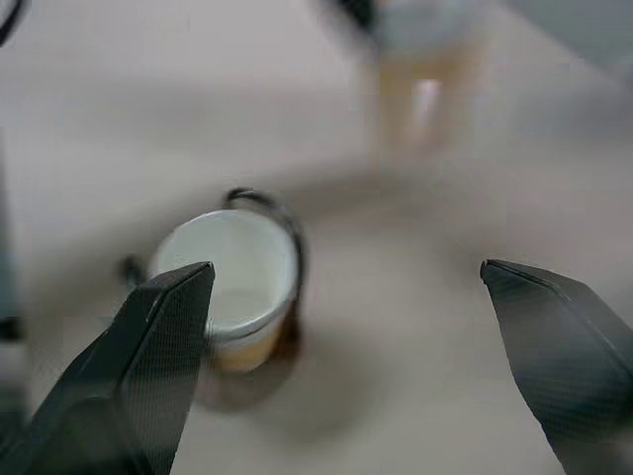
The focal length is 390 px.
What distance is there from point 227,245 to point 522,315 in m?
0.152

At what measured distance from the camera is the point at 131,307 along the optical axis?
7.2 centimetres

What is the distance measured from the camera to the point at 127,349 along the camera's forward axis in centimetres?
6.3

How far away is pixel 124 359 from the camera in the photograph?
6.1cm

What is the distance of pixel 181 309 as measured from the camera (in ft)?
0.267

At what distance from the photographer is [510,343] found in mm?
89

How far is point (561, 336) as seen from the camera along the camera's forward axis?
0.237ft

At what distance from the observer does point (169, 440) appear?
0.236 ft

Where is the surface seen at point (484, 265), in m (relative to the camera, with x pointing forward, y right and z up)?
(0.104, 0.046, -0.008)

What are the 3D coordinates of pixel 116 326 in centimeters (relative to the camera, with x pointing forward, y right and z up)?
(6.8, -3.4, -1.6)

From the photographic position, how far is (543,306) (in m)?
0.078

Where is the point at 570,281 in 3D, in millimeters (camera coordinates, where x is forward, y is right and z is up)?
(79, 53, -9)

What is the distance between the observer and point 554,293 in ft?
0.247

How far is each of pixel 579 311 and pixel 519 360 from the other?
0.069 feet
